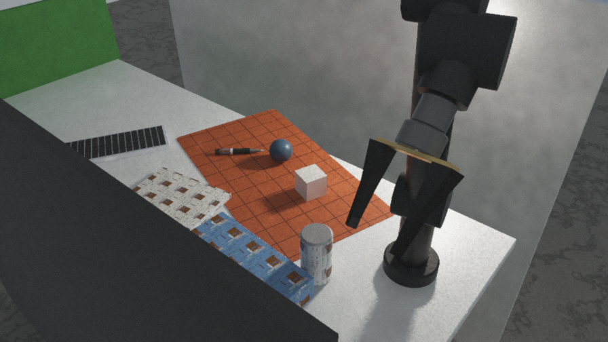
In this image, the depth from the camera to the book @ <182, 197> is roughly one thousand one hundred eighty-four millimetres.
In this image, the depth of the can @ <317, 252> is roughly nine hundred nine millimetres.
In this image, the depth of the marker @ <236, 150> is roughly one thousand three hundred fifty millimetres.
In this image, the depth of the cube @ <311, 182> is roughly one thousand one hundred fifty-nine millimetres.
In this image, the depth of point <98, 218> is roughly five hundred eighty-six millimetres.
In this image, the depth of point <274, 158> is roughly one thousand two hundred ninety-six millimetres.
